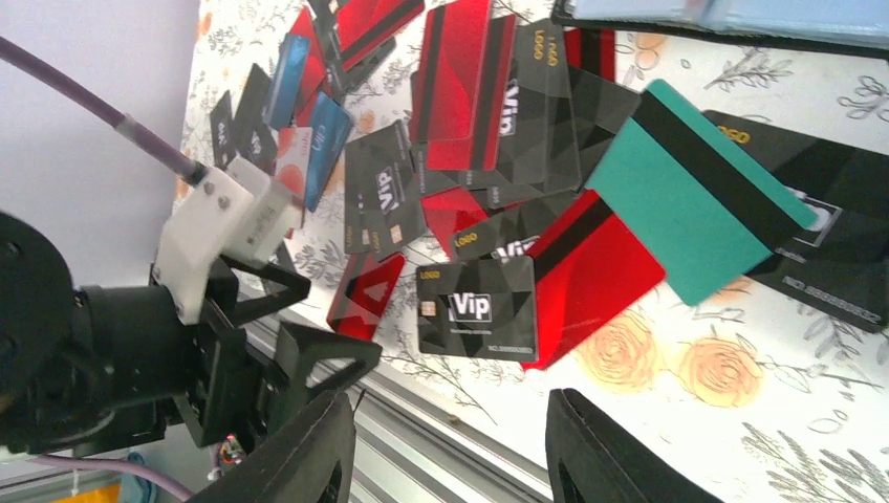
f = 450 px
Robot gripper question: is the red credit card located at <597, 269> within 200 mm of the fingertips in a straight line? Yep.
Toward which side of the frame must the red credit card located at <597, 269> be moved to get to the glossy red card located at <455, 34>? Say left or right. Left.
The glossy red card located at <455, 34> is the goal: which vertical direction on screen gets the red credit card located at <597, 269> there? Up.
